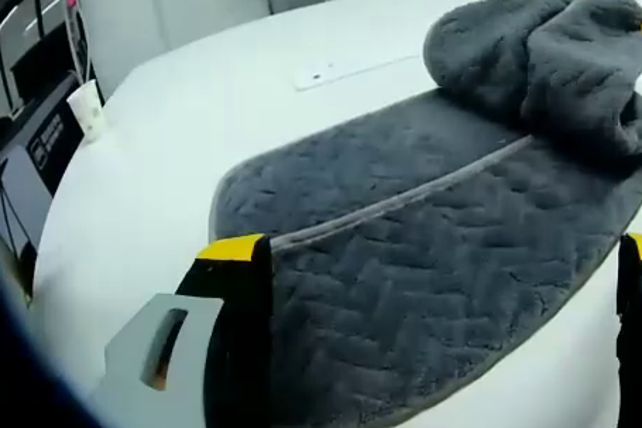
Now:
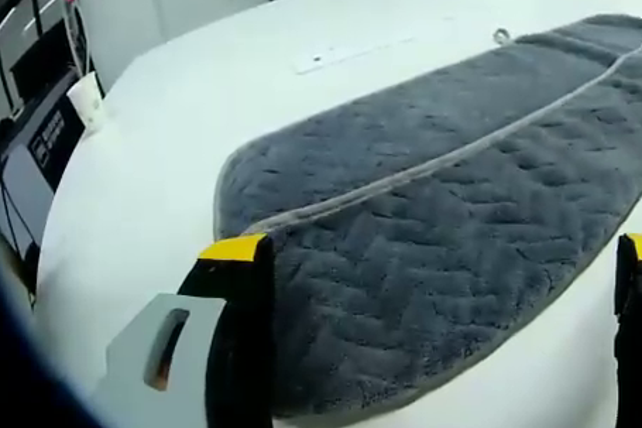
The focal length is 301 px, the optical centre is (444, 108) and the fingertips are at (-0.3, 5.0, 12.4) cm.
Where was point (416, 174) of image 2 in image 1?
[409, 198]
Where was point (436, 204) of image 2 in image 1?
[429, 227]
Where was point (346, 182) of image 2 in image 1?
[341, 204]
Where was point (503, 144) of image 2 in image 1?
[496, 168]
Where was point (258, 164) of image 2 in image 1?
[253, 184]
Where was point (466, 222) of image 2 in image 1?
[459, 245]
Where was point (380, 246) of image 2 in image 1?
[374, 269]
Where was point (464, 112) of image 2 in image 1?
[459, 134]
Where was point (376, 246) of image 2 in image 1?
[369, 269]
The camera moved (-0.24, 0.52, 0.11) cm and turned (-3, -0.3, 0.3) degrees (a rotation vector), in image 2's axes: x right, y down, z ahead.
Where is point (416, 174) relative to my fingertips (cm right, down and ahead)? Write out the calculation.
Match in image 1: (409, 198)
Lens distortion: small
Without the rotation = (409, 198) rotated by (3, 0.3, -0.3) degrees = (412, 181)
Disparity in y = 181 - 174 = 7 px, too small to triangulate
Depth ~ 18.7 cm
Right of the camera = (x - centre x) * depth / focal length = (416 - 444) * 18.7 / 301 = -1.7 cm
Down from the camera = (y - centre y) * depth / focal length = (174 - 108) * 18.7 / 301 = 4.1 cm
From the fingertips = (right, down, depth) - fingertips = (-1.7, 4.1, 18.7) - (-0.3, 5.0, 12.4) = (-1.4, -0.9, 6.3) cm
If I closed now, would that point be between the fingertips? no
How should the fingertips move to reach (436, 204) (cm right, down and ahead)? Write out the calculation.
Match in image 1: (429, 227)
Lens distortion: small
Without the rotation = (429, 227) rotated by (3, 0.3, -0.3) degrees = (431, 209)
Disparity in x = 431 - 436 = -5 px, too small to triangulate
Depth ~ 16.5 cm
Right of the camera ~ -0.4 cm
Down from the camera ~ 5.5 cm
From the fingertips = (right, down, depth) - fingertips = (-0.4, 5.5, 16.5) - (-0.3, 5.0, 12.4) = (-0.1, 0.5, 4.1) cm
If I closed now, would that point be between the fingertips? no
